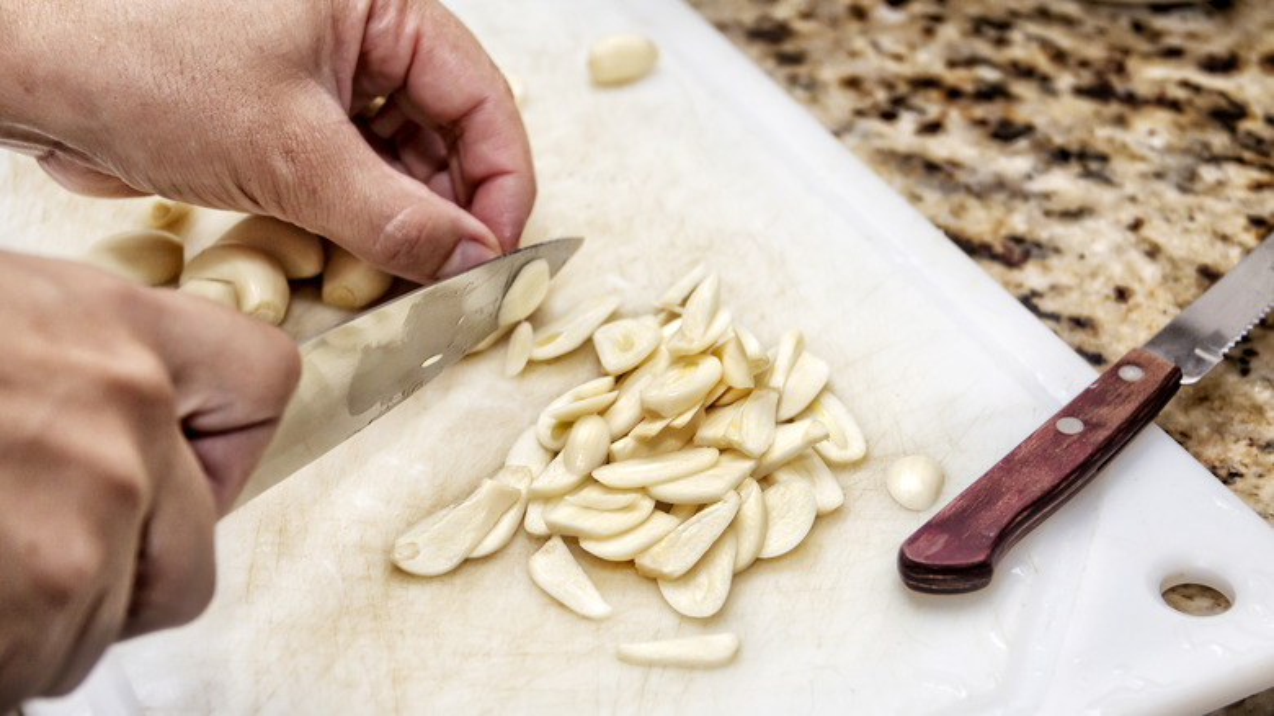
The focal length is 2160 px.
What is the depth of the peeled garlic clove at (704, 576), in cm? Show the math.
Edge pixels: (660, 593), (736, 538)
Physical size ≈ 2.2 cm
Apparent size = √((736 − 660)² + (593 − 538)²) = 94 px
Distance from the camera = focal length × physical size / apparent size = 2160 × 2.2 / 94 = 50.6 cm
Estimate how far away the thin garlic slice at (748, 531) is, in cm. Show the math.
Edge pixels: (750, 477), (739, 573)
Physical size ≈ 2.3 cm
Apparent size = √((750 − 739)² + (573 − 477)²) = 97 px
Distance from the camera = focal length × physical size / apparent size = 2160 × 2.3 / 97 = 51.2 cm
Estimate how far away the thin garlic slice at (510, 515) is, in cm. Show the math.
Edge pixels: (518, 465), (489, 556)
Physical size ≈ 2.3 cm
Apparent size = √((518 − 489)² + (556 − 465)²) = 96 px
Distance from the camera = focal length × physical size / apparent size = 2160 × 2.3 / 96 = 51.8 cm
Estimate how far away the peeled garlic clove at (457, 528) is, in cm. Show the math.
Edge pixels: (400, 569), (521, 491)
Physical size ≈ 3.5 cm
Apparent size = √((521 − 400)² + (569 − 491)²) = 144 px
Distance from the camera = focal length × physical size / apparent size = 2160 × 3.5 / 144 = 52.5 cm
